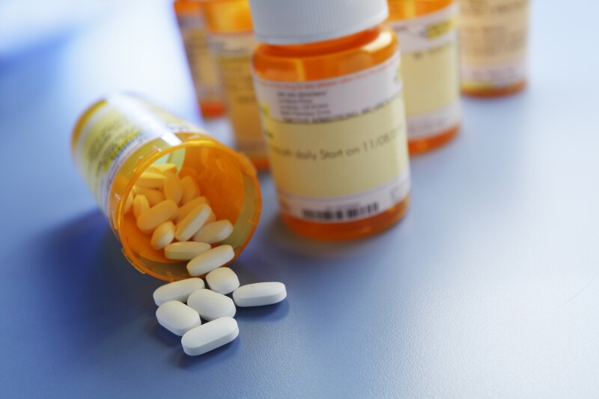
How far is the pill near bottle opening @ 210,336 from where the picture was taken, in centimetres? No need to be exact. 28 centimetres
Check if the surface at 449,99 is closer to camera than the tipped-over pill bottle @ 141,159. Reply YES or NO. NO
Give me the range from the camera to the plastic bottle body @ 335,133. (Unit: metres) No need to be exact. 0.31 metres
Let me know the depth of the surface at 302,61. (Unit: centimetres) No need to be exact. 30 centimetres
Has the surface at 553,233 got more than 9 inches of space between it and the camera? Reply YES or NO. YES
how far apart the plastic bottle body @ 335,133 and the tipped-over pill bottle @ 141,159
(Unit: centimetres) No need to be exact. 6 centimetres
